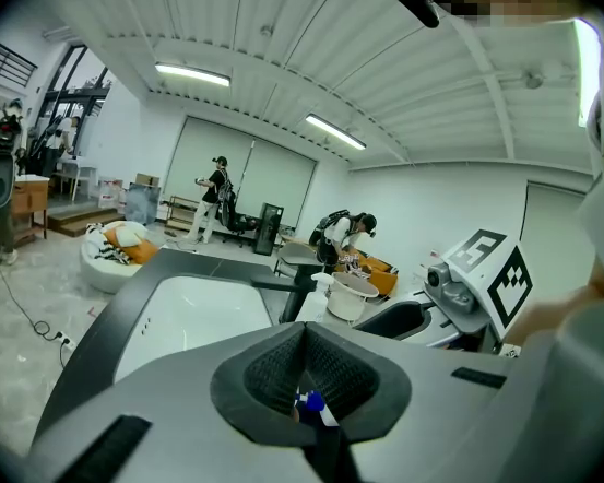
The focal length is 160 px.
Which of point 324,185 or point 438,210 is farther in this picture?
point 324,185

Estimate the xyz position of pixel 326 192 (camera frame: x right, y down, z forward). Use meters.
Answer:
(0.684, -1.393, 4.596)

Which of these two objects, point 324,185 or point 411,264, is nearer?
point 411,264

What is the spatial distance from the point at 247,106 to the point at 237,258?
3.278 meters

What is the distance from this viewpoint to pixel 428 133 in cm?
206.6

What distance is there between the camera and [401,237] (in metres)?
3.022

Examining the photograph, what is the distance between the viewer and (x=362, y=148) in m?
2.807

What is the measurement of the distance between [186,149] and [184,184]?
85.5 cm

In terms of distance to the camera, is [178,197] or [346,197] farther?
[346,197]

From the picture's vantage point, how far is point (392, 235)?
3.219 m

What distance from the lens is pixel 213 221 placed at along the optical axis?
3.009 metres

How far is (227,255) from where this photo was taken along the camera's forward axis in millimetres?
2820

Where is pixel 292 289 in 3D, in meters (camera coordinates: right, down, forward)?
(-0.023, 0.109, 0.371)

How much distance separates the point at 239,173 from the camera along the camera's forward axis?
3811mm

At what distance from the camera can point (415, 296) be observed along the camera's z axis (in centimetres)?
16.9

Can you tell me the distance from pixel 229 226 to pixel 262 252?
955mm

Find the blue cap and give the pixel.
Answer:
(315,401)

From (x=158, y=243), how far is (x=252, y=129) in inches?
132.64
